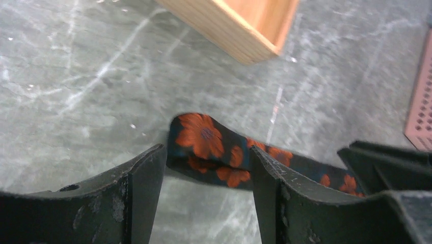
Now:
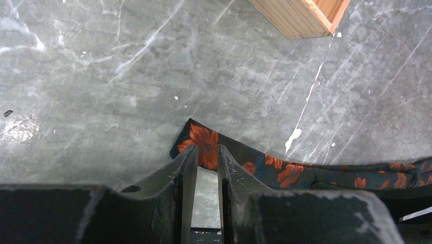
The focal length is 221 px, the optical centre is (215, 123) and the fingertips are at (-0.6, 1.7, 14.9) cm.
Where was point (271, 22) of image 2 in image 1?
[224, 50]
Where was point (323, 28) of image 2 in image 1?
[268, 50]
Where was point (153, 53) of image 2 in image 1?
[105, 84]
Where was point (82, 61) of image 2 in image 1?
[29, 94]
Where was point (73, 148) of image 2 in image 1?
[16, 186]
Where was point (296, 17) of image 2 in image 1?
[243, 43]
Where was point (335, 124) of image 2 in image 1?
[306, 144]
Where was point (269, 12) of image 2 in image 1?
[220, 42]
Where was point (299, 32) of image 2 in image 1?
[250, 57]
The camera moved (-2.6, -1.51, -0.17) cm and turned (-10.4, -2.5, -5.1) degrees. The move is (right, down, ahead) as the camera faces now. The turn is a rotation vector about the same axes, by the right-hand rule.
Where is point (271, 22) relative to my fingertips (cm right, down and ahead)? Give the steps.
In image 1: (224, 50)
Lens distortion: small
Corrected for the turn = (224, 50) rotated by (10.4, 2.5, 5.1) degrees = (244, 3)
Disparity in x = 244 - 271 = -27 px
Pixels from centre = 244 - 215 = 29 px
Depth = (focal length × move right - pixels from centre × move ahead) / disparity = (221 × (-2.6) - 29 × (-0.17)) / (-27) = (-574.6 - (-4.93)) / (-27) = -569.67 / (-27) = 21.1 cm
Right of the camera ≈ 5.4 cm
Down from the camera ≈ -9.8 cm
Offset = (right, down, depth) - fingertips = (5.4, -9.8, 21.1) - (-0.6, 1.7, 14.9) = (6.0, -11.5, 6.2) cm
Would the fingertips close on that exact spot? no
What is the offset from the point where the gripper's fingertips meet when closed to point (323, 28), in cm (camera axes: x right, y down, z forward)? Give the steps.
In image 1: (268, 50)
Lens distortion: small
Corrected for the turn = (268, 50) rotated by (10.4, 2.5, 5.1) degrees = (292, 7)
Disparity in x = 292 - 323 = -31 px
Pixels from centre = 292 - 215 = 77 px
Depth = (focal length × move right - pixels from centre × move ahead) / disparity = (221 × (-2.6) - 77 × (-0.17)) / (-31) = (-574.6 - (-13.09)) / (-31) = -561.51 / (-31) = 18.1 cm
Right of the camera ≈ 9.0 cm
Down from the camera ≈ -7.9 cm
Offset = (right, down, depth) - fingertips = (9.0, -7.9, 18.1) - (-0.6, 1.7, 14.9) = (9.6, -9.6, 3.2) cm
Would the fingertips close on that exact spot? no
